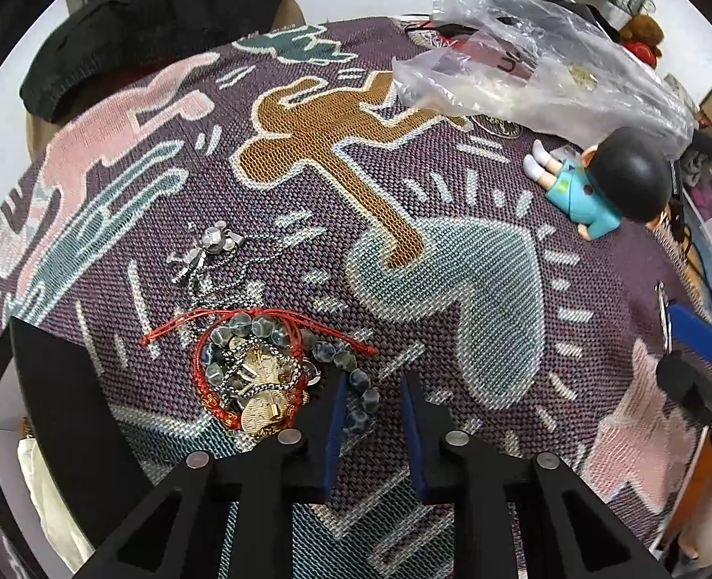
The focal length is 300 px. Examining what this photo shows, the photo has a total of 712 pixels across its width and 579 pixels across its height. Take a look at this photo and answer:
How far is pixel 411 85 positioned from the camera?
176 millimetres

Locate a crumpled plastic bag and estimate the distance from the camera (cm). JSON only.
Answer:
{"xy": [542, 77], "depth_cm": 14.0}

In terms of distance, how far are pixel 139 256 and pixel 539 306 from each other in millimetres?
228

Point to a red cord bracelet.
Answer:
[250, 333]

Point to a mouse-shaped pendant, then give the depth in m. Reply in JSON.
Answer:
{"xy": [211, 250], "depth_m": 0.140}

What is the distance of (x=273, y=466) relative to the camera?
6.7 centimetres

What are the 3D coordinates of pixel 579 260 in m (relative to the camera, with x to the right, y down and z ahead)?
(0.145, -0.020, 0.159)

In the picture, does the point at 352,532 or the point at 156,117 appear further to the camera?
the point at 156,117

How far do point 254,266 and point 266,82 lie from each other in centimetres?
18.3

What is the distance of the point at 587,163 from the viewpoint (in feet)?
0.449

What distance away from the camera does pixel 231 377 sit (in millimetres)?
111

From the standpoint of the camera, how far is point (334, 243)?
0.152 m

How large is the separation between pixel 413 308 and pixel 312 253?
56 mm

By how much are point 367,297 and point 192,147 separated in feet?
0.547

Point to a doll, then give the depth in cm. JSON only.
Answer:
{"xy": [611, 180], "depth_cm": 12.3}

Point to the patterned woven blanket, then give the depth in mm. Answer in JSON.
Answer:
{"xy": [468, 264], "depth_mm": 151}

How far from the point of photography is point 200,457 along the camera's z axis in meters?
0.067

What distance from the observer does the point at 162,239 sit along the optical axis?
0.491ft

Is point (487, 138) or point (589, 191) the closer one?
point (589, 191)

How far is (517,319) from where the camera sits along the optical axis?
0.141m

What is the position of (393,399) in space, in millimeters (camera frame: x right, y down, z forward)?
(16, 47, 124)

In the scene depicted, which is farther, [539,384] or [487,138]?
[487,138]

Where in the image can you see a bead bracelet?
(354, 378)
